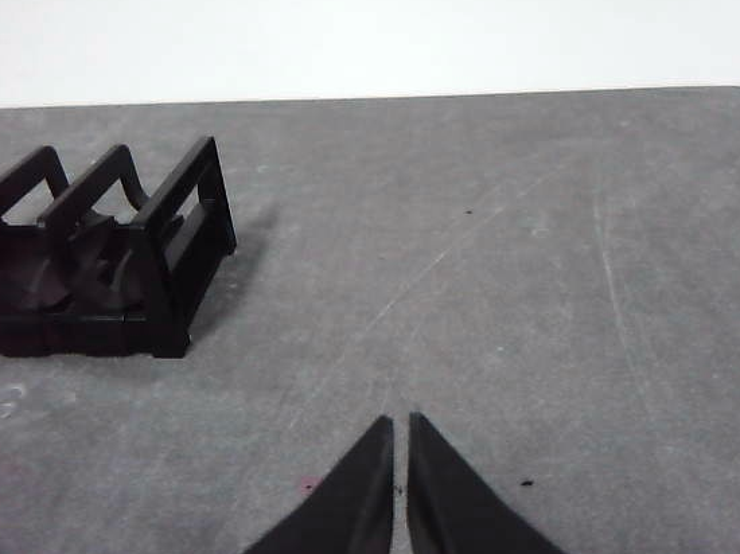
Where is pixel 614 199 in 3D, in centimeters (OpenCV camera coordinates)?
(18.5, -5.9, 45.4)

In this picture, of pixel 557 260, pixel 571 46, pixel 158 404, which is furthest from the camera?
pixel 571 46

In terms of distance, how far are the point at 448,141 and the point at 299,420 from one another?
36.4 cm

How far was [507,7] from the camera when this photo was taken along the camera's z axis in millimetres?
631

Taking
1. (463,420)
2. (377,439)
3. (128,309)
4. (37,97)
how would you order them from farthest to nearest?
(37,97), (128,309), (463,420), (377,439)

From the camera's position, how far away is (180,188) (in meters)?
0.333

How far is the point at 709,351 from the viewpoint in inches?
12.02

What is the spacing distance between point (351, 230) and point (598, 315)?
17.9cm

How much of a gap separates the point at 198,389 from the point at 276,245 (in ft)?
0.465

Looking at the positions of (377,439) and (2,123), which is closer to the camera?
(377,439)

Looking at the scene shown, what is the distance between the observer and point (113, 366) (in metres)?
0.322

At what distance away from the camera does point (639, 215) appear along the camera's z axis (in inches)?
16.99

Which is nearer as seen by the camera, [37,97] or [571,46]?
[571,46]

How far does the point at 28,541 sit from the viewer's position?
23.6 cm

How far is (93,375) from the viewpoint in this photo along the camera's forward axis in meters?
0.316

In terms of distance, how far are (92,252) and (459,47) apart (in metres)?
0.466

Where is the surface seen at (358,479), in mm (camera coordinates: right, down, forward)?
(-2, 31, 94)

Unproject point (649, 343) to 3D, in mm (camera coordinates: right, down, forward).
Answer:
(147, 35, 313)

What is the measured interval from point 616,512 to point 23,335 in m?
0.298

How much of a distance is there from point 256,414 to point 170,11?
1.720 ft

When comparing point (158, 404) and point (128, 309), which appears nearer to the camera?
point (158, 404)

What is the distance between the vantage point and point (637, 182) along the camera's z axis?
47.8 centimetres

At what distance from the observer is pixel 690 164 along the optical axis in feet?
1.645
